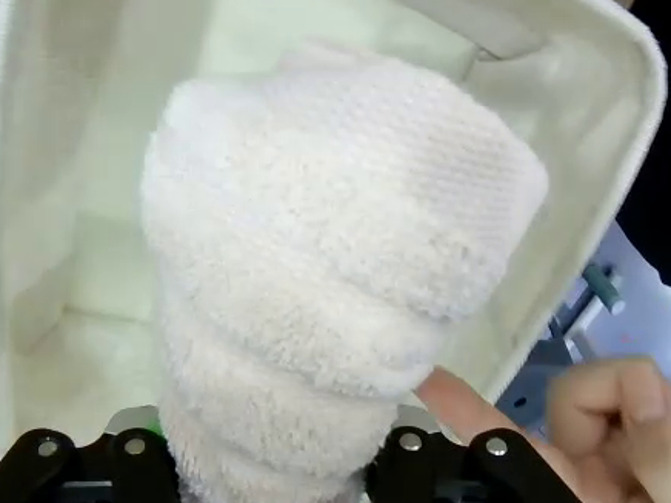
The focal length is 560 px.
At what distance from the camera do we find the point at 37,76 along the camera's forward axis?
6.16 inches

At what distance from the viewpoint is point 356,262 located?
0.088 metres

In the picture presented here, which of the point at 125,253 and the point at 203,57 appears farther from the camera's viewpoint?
the point at 125,253

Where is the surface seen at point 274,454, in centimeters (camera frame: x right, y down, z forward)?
(-1.1, 3.9, 10.1)

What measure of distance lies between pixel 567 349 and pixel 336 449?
4.571ft

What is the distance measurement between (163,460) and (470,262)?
0.070 meters

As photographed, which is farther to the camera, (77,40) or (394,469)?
(77,40)

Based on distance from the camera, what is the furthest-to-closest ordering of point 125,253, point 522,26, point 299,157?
point 125,253
point 522,26
point 299,157

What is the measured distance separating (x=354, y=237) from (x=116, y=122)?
0.214 m

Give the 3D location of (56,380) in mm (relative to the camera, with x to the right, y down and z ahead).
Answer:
(-152, 72, 275)

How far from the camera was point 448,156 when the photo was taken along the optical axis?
88mm

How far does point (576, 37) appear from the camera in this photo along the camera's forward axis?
21.3 centimetres

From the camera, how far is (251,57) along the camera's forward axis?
0.256 m

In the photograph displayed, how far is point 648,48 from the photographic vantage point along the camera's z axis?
0.532ft

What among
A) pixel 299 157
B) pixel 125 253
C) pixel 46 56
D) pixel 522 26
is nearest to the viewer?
pixel 299 157

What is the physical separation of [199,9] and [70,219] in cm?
13.0

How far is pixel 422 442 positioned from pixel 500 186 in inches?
2.22

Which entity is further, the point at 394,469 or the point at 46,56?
the point at 46,56

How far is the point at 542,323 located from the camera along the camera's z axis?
0.772 ft

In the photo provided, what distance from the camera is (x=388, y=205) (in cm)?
8.6

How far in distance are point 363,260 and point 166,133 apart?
0.140ft

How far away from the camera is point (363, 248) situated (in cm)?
8.8

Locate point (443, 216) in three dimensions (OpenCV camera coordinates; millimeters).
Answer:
(17, -6, 89)
